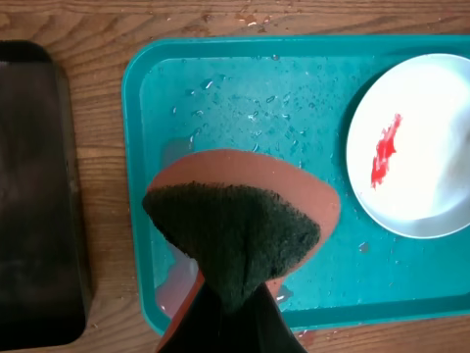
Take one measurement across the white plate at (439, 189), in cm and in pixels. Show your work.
Real span: about 19.1 cm
Edge pixels: (407, 235), (453, 54)
Span in pixels = sqrt((453 - 407)^2 + (235 - 54)^2) = 187 px
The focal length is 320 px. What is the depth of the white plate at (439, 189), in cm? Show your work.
Depth = focal length * real span / span in pixels = 320 * 19.1 / 187 = 32.7 cm
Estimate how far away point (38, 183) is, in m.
0.307
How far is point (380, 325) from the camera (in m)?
0.369
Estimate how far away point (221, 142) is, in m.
0.320
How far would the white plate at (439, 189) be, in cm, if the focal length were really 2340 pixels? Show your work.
Depth = focal length * real span / span in pixels = 2340 * 19.1 / 187 = 239.0 cm
